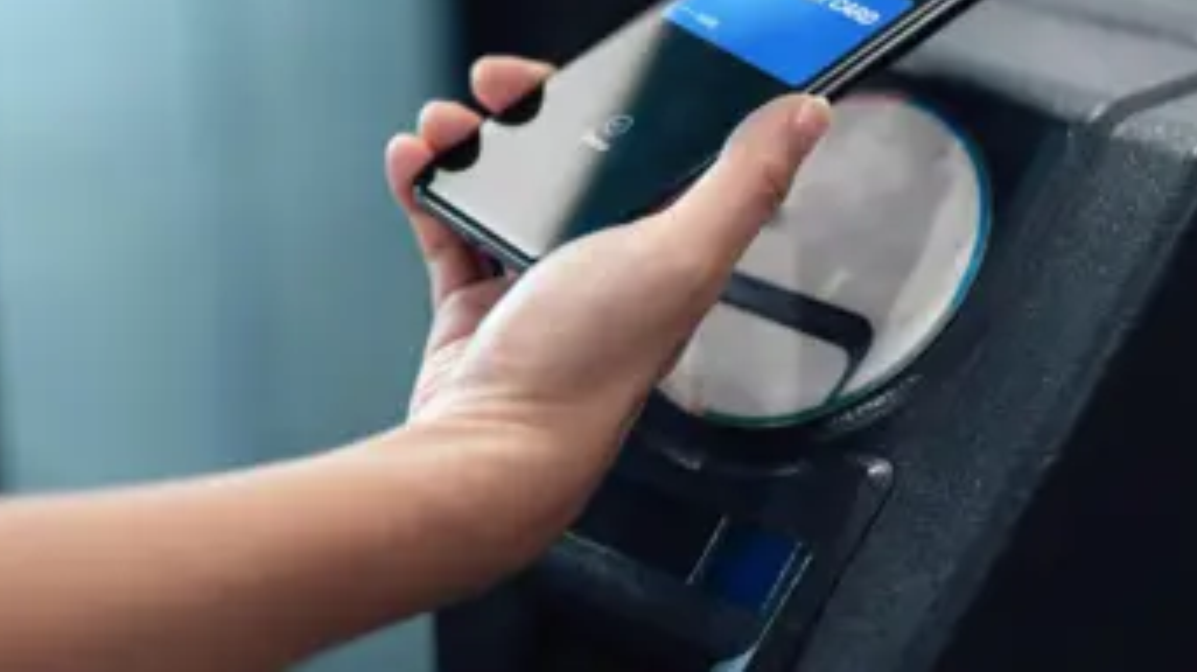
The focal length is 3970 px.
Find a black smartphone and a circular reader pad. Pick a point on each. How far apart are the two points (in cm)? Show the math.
Black smartphone: at (712, 68), depth: about 90.3 cm
Circular reader pad: at (845, 271), depth: about 91.5 cm
Difference across the image: about 5.6 cm
Depth difference = 91.5 - 90.3 = 1.2 cm
Total distance = sqrt(difference across the image^2 + depth difference^2) = sqrt(5.6^2 + 1.2^2) = 5.7 cm
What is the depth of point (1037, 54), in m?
0.92
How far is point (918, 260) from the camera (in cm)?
90.5
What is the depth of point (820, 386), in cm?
90.4
